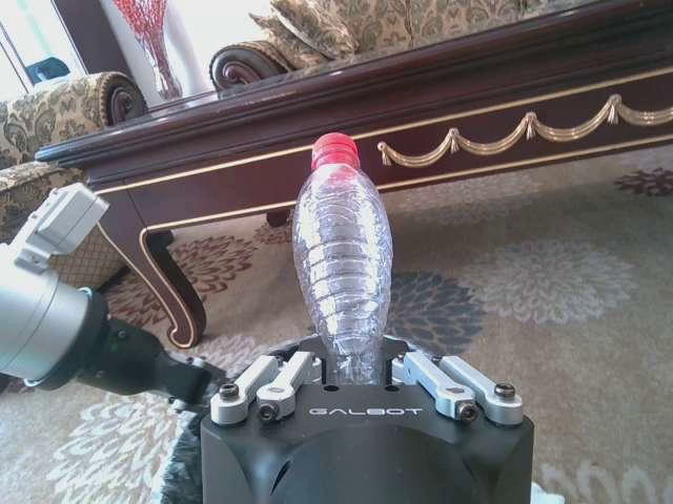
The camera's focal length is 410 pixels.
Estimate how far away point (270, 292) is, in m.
1.13
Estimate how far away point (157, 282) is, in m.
0.91
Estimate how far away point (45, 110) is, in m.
1.44
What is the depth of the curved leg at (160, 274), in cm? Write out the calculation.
Actual size: about 37.4 cm
Edges: (109, 193), (199, 336)
Size in the image = sqrt((199 - 109)^2 + (336 - 193)^2) = 169 px
Depth = focal length * actual size / size in the image = 410 * 37.4 / 169 = 90.7 cm
